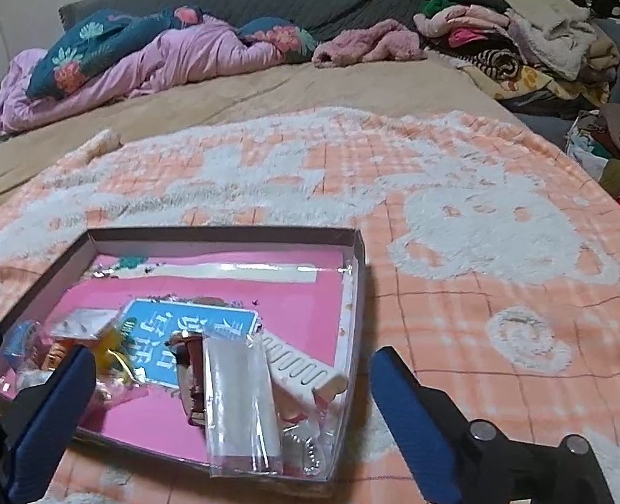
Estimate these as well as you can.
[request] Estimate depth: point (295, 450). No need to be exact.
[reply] 0.19 m.
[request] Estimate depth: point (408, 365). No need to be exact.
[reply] 0.25 m.
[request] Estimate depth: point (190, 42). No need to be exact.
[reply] 1.27 m.
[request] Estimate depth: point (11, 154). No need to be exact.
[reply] 1.00 m.
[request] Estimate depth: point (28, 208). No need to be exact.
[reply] 0.55 m.
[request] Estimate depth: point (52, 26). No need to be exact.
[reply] 1.83 m.
